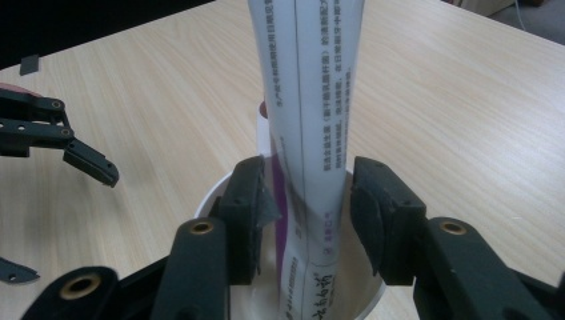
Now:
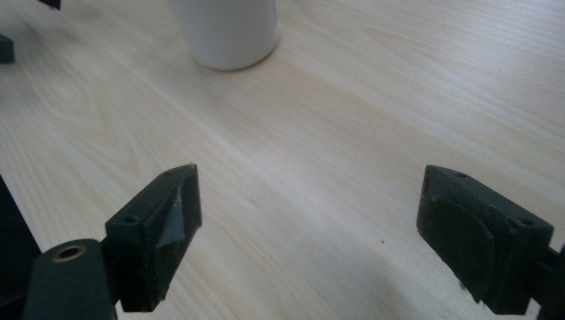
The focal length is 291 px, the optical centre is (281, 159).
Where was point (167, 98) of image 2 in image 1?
out of view
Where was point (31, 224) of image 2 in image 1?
out of view
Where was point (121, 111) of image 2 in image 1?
out of view
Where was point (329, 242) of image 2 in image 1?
out of view
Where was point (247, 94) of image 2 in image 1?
out of view
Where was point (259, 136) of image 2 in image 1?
out of view
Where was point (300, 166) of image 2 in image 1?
out of view
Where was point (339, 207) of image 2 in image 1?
out of view
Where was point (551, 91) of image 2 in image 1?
out of view
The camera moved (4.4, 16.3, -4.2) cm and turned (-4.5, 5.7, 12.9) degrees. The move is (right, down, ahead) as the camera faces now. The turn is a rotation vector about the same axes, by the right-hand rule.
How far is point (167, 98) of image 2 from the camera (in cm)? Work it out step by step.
Same point in image 1: out of view, so can't triangulate
Estimated depth ≈ 21.0 cm
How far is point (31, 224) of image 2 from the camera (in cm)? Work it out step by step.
Same point in image 1: out of view, so can't triangulate
Estimated depth ≈ 16.5 cm
